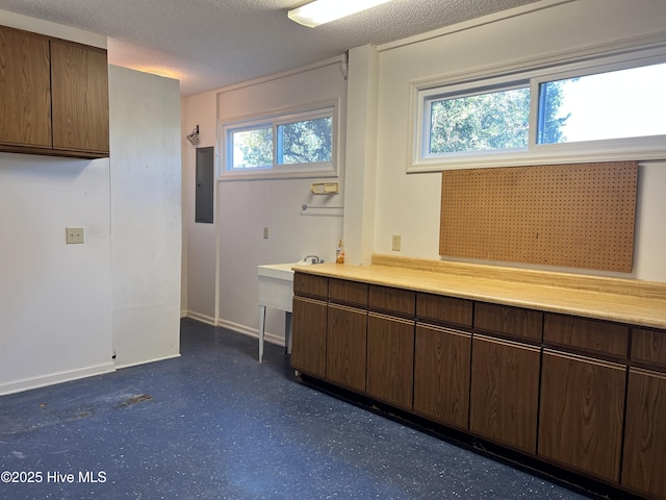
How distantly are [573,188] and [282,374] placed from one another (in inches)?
98.8

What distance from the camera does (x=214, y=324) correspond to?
17.1 feet

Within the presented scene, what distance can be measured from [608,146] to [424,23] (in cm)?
147

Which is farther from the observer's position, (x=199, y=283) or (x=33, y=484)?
(x=199, y=283)

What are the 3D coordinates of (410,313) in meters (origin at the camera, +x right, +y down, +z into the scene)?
(0.47, 0.38, 2.75)

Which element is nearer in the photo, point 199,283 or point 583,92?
point 583,92

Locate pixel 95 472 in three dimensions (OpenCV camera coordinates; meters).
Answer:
(-1.17, 1.09, 2.24)

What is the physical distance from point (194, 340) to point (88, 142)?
7.26ft

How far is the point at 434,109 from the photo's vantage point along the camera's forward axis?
11.2 feet

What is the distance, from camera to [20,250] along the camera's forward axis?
322cm

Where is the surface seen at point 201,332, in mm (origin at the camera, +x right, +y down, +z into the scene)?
(-1418, 891, 4902)

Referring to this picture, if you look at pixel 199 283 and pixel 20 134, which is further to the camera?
pixel 199 283

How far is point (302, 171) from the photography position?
4285 mm

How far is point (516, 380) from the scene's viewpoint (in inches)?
90.7

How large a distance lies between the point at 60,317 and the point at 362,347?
89.7 inches

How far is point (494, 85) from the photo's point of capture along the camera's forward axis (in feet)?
10.0

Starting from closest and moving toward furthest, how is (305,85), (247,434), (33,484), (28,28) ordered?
(33,484) < (247,434) < (28,28) < (305,85)

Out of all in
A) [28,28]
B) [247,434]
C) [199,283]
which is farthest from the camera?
[199,283]

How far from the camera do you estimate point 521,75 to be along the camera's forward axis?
2891 mm

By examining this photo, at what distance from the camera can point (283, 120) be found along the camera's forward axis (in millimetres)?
4449

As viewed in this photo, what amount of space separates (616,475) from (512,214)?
152 centimetres

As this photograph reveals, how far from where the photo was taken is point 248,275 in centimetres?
484

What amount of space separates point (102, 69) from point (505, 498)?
12.0 ft
